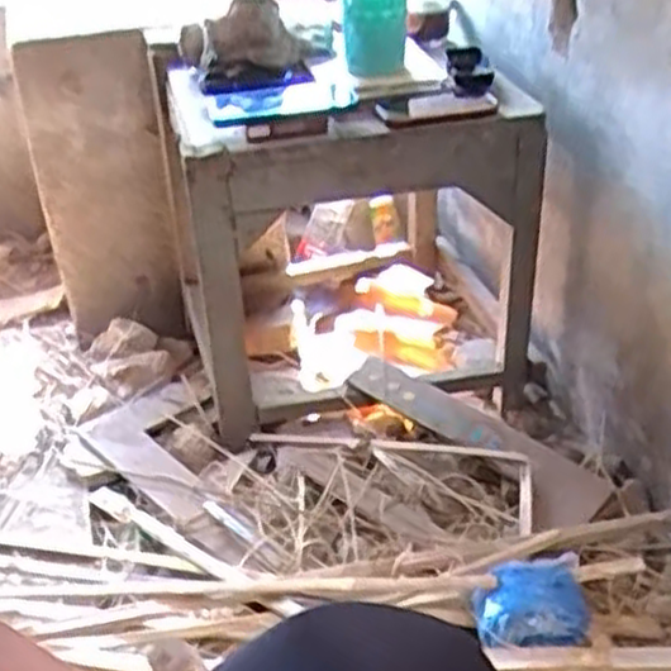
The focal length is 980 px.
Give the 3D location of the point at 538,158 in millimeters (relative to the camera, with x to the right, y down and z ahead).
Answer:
(249, -216, 1198)

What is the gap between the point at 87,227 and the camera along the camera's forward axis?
5.347ft

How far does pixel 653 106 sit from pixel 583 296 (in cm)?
31.5

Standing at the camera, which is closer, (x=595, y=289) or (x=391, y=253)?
(x=595, y=289)

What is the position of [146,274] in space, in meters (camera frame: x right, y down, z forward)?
(-0.319, -0.103, 1.664)

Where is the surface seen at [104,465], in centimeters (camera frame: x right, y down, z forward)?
(-30.9, 17.4, 131.6)

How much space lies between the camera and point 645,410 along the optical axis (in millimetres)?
1208

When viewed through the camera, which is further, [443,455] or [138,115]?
[138,115]

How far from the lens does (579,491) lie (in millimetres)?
1185

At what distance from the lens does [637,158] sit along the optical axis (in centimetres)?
111.9

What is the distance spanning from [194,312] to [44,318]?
306 mm

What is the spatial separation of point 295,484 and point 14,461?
1.351 feet

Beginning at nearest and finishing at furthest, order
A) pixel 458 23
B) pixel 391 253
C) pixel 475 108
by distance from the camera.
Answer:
pixel 475 108 → pixel 458 23 → pixel 391 253

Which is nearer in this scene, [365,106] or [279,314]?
[365,106]

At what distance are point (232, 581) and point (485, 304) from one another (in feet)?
2.383

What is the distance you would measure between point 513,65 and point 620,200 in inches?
13.03

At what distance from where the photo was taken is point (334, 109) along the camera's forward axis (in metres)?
1.222

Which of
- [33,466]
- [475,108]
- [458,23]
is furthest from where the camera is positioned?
[458,23]

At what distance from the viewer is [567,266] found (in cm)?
133.2

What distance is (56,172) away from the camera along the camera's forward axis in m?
1.612

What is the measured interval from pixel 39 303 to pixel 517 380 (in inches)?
35.07

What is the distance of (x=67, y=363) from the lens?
159.9cm

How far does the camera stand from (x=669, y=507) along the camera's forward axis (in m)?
1.166
